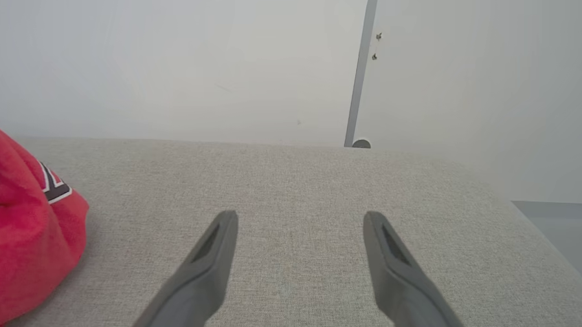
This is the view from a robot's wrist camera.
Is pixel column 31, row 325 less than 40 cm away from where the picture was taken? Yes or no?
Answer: yes
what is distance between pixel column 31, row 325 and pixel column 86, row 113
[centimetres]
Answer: Estimated: 51.0 cm.
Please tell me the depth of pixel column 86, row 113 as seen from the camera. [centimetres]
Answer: 61.1 cm or so.
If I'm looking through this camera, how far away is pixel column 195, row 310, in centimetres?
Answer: 7.9 cm.
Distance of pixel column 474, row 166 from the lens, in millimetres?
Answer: The camera is 771 mm from pixel column 474, row 166.
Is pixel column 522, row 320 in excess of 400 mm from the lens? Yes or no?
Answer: no
